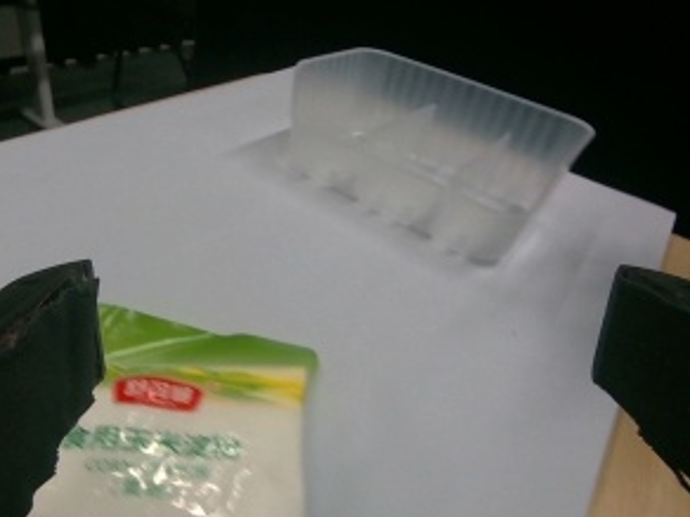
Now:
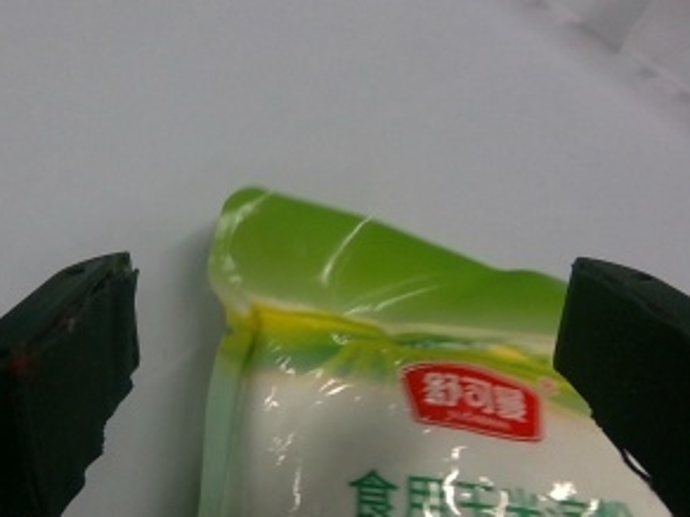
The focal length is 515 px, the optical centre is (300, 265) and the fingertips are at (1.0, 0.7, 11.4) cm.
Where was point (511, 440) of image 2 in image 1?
[175, 411]
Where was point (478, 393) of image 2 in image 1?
[160, 389]
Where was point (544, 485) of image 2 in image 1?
[187, 430]
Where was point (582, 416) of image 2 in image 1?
[230, 400]
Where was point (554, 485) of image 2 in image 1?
[193, 430]
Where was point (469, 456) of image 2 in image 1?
[142, 418]
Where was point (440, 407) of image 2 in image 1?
[132, 395]
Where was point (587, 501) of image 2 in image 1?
[211, 437]
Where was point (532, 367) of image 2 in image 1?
[204, 376]
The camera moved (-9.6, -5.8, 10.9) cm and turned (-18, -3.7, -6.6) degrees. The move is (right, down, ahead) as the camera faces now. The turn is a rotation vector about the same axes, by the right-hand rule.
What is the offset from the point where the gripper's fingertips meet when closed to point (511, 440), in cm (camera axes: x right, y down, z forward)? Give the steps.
Same point in image 1: (175, 411)
Lens distortion: small
With the camera's turn undone = (175, 411) rotated by (18, 3.7, 6.6) degrees = (207, 232)
Parallax in x = 207 - 511 = -304 px
Pixels from centre = 207 - 300 = -93 px
Depth = (focal length × move right - pixels from centre × move ahead) / parallax = (515 × (-9.6) - (-93) × 10.9) / (-304) = (-4944 - (-1013.7)) / (-304) = -3930.3 / (-304) = 12.9 cm
Right of the camera = (x - centre x) × depth / focal length = (511 - 300) × 12.9 / 515 = 5.3 cm
Down from the camera = (y - centre y) × depth / focal length = (440 - 265) × 12.9 / 515 = 4.4 cm
Offset = (right, down, depth) - fingertips = (5.3, 4.4, 12.9) - (1.0, 0.7, 11.4) = (4.3, 3.7, 1.5) cm
Between the fingers? no
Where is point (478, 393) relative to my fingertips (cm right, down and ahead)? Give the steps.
Same point in image 1: (160, 389)
Lens distortion: small
With the camera's turn undone = (160, 389) rotated by (18, 3.7, 6.6) degrees = (194, 210)
Parallax in x = 194 - 478 = -284 px
Pixels from centre = 194 - 300 = -106 px
Depth = (focal length × move right - pixels from centre × move ahead) / parallax = (515 × (-9.6) - (-106) × 10.9) / (-284) = (-4944 - (-1155.4)) / (-284) = -3788.6 / (-284) = 13.3 cm
Right of the camera = (x - centre x) × depth / focal length = (478 - 300) × 13.3 / 515 = 4.6 cm
Down from the camera = (y - centre y) × depth / focal length = (393 - 265) × 13.3 / 515 = 3.3 cm
Offset = (right, down, depth) - fingertips = (4.6, 3.3, 13.3) - (1.0, 0.7, 11.4) = (3.6, 2.6, 1.9) cm
Between the fingers? no
